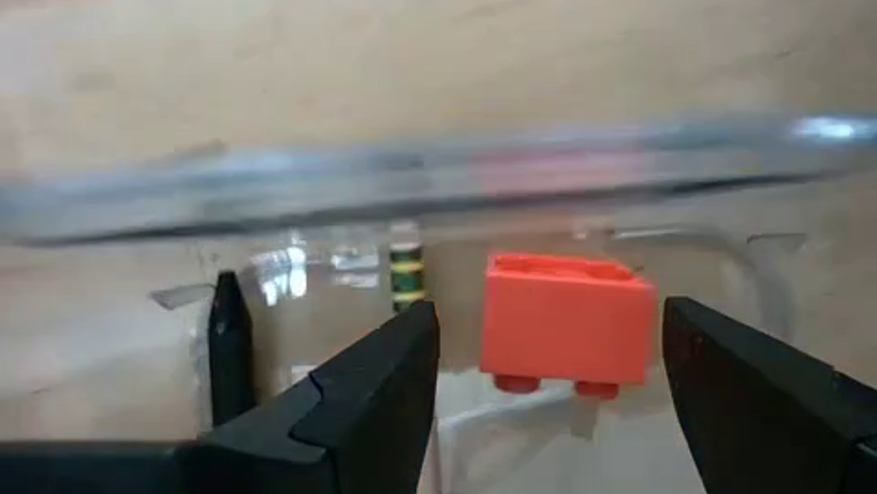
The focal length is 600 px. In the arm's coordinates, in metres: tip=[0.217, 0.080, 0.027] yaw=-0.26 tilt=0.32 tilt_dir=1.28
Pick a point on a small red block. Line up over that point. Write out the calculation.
Small red block: at (567, 320)
Where the gripper would land: (556, 327)
Error right in the image ≈ 0.003 m
Error up in the image ≈ 0.001 m
Image right, in the arm's axes = (cos(yaw), sin(yaw)) = (cos(-0.26), sin(-0.26)) = (0.966, -0.257)
Image up, in the arm's axes = (-sin(yaw), cos(yaw)) = (0.257, 0.966)
Move = error right * image right + error up * image up = 0.003 * (0.966, -0.257) + 0.001 * (0.257, 0.966) = (0.003, 0.000) m
Target = tip + move = (0.217, 0.080) + (0.003, 0.000) = (0.220, 0.080) m
Distance to move = sqrt(0.003^2 + 0.000^2) = 0.003 m
Lined up to begin with (within 0.02 m)? 0.003 < 0.02, so yes
